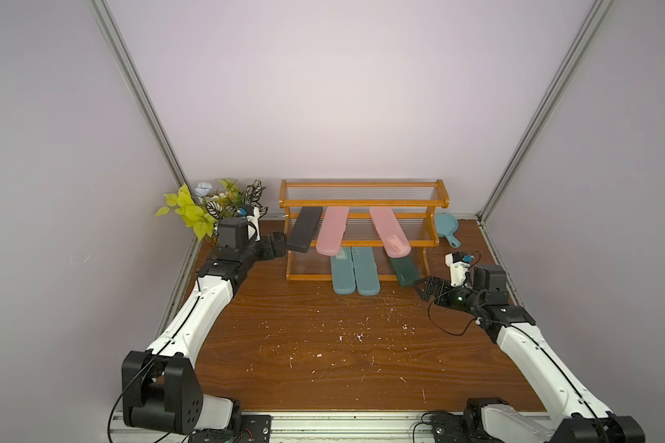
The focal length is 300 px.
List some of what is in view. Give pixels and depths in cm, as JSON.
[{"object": "orange wooden shelf rack", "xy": [387, 229], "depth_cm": 96.0}]
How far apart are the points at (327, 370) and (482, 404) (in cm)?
39.2
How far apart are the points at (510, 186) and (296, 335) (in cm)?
93.3
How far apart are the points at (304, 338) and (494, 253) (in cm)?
81.4
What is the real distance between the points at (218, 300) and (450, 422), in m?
0.655
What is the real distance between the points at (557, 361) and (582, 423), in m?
0.107
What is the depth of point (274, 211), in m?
0.959
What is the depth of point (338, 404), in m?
0.795
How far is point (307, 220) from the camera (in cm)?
98.1
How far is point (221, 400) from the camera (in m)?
0.641
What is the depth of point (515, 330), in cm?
54.4
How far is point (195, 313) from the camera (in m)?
0.501
